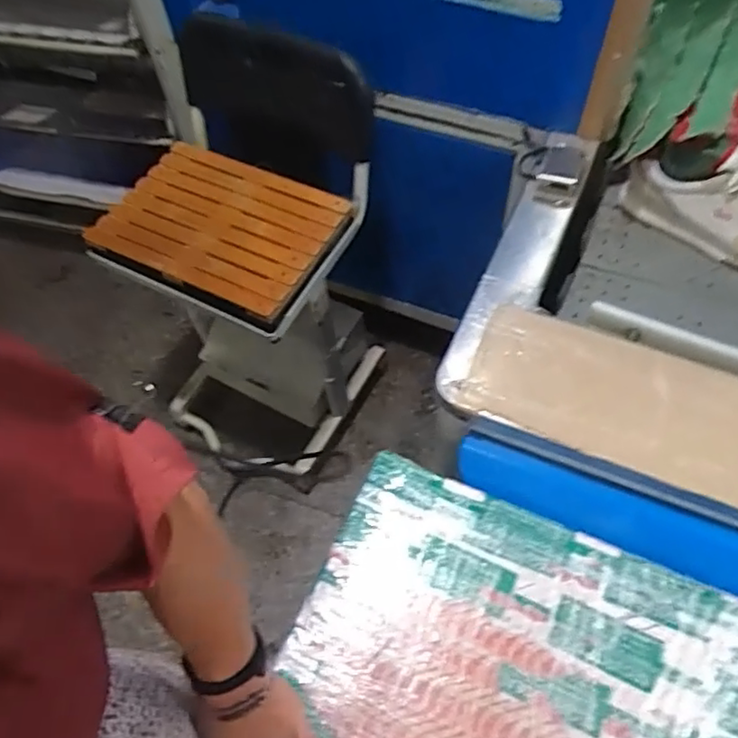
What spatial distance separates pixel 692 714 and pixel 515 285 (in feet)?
1.72

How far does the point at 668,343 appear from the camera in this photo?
2.553ft

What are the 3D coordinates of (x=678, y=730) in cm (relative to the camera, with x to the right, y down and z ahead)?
(30.7, 35.8, 61.7)

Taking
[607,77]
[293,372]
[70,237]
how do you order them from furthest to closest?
1. [70,237]
2. [293,372]
3. [607,77]

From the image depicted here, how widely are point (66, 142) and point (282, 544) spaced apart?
1.14 meters

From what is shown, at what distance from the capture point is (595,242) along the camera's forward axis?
944mm

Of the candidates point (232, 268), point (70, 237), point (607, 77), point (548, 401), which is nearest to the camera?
point (548, 401)

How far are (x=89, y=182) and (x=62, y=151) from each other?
3.78 inches

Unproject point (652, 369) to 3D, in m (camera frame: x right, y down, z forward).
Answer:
(0.323, 0.001, 0.713)

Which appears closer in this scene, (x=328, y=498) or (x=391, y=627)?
(x=391, y=627)

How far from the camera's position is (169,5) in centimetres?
103.0

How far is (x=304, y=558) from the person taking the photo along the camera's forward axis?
57.77 inches

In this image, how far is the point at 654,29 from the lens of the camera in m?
0.82

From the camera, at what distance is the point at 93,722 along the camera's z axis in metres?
0.40

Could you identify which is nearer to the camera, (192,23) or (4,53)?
(192,23)

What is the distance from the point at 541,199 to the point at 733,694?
2.132 ft

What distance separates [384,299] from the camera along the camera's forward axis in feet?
5.12

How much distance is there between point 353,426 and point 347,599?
958 mm

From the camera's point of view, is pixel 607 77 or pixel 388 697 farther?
pixel 607 77

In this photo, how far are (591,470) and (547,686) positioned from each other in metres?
0.23

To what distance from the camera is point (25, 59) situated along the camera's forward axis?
1699mm

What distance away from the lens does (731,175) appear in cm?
81.8

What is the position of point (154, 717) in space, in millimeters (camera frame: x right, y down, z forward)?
(-177, 289, 521)
